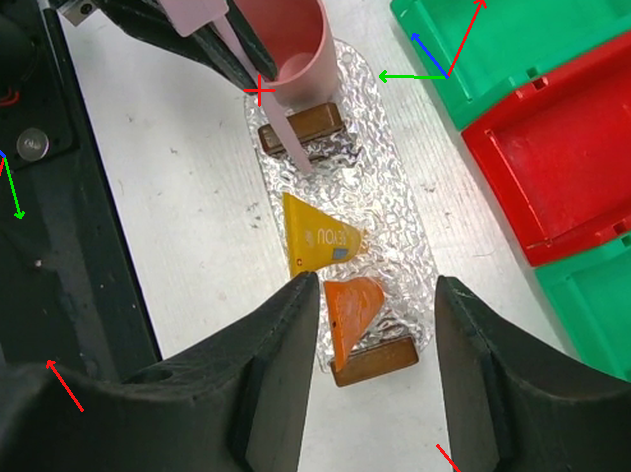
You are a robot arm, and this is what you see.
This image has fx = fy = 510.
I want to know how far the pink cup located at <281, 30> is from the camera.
Somewhere near 15.7 inches.

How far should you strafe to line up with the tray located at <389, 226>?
Looks like 0.3 inches right.

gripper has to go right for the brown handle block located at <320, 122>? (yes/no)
No

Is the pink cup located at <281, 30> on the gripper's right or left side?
Confirmed: left.

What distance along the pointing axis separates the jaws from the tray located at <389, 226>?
7.5 inches in the pointing direction.

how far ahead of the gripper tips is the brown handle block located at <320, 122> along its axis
Looks like 7.9 inches.

